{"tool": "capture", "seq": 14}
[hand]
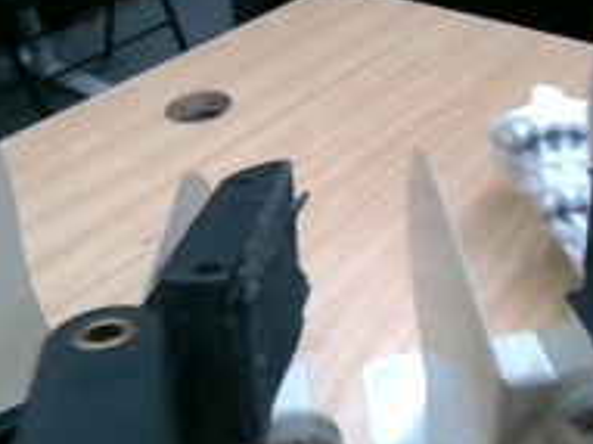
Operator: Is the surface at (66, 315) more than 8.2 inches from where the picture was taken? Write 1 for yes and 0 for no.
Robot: 1
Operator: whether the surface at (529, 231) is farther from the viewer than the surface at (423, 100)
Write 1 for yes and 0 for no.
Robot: 0
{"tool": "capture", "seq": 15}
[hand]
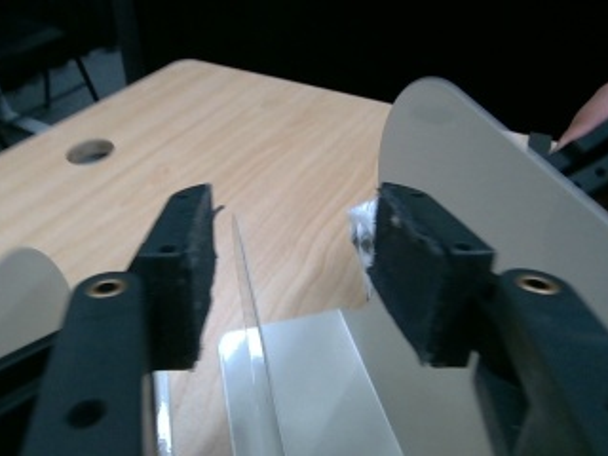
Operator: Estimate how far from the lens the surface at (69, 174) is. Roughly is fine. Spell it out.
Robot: Fifteen inches
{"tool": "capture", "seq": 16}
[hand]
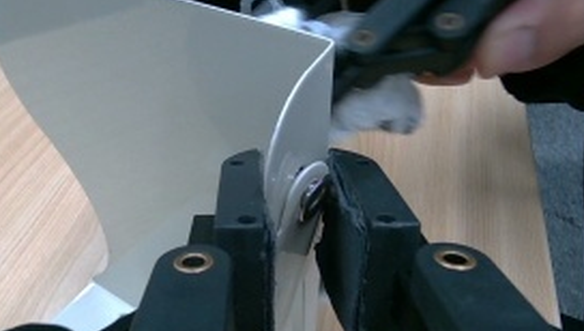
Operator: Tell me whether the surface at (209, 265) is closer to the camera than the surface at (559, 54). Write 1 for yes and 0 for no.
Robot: 1
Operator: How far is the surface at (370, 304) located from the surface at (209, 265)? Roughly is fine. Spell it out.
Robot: One inch
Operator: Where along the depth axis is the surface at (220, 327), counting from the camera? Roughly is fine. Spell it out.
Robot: Two inches
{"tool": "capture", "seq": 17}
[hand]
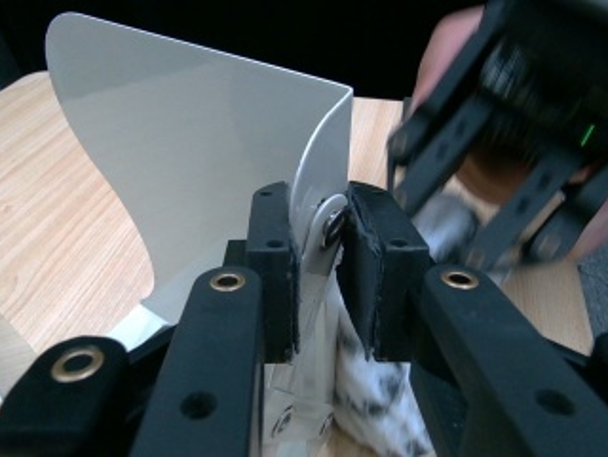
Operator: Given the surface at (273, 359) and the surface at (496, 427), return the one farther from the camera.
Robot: The surface at (273, 359)
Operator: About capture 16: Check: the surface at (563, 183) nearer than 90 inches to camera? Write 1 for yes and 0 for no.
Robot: 1
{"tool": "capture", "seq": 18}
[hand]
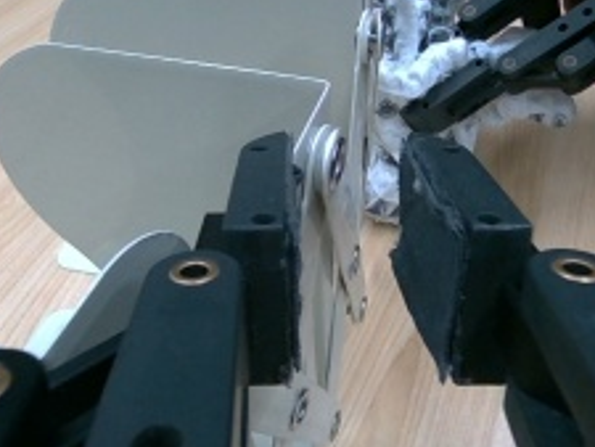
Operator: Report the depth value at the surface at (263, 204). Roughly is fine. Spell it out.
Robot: Three inches
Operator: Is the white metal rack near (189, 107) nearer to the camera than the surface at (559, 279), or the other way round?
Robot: The surface at (559, 279)
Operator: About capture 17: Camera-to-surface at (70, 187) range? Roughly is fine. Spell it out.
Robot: Fourteen inches
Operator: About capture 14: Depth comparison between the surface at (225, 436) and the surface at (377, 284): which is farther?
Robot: The surface at (377, 284)
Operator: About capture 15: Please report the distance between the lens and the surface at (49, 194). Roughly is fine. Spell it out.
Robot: Fourteen inches
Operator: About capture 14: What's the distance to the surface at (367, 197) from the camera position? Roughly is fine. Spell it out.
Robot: Sixteen inches
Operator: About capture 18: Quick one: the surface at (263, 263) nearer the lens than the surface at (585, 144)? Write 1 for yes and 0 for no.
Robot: 1
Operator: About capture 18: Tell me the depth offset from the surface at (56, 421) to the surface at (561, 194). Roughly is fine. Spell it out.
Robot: Nine inches
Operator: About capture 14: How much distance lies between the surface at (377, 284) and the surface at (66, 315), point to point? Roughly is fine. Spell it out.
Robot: Six inches
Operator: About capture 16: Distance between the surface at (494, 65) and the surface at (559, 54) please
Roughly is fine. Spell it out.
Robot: One inch
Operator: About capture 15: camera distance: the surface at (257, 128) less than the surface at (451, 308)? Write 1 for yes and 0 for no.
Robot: 0
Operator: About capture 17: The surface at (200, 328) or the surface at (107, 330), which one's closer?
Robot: The surface at (200, 328)
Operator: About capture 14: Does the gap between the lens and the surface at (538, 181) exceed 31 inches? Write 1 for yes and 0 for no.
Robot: 0
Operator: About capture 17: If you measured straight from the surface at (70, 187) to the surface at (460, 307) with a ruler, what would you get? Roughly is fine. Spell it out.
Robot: Fourteen inches
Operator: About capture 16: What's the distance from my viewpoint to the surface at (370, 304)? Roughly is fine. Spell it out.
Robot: Three inches
